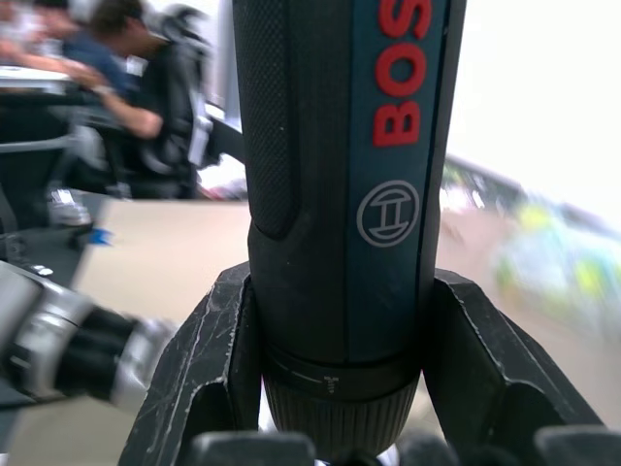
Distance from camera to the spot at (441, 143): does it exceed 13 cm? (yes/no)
no
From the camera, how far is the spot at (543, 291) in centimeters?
47.2 cm
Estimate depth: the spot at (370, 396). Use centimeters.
7.5 cm
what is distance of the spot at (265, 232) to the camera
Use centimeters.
6.6 cm
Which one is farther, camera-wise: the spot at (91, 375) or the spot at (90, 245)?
the spot at (90, 245)
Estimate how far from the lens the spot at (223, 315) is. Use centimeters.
6.8 cm
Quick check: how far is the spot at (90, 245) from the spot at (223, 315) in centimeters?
48.7 cm
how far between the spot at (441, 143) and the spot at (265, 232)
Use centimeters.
3.3 cm
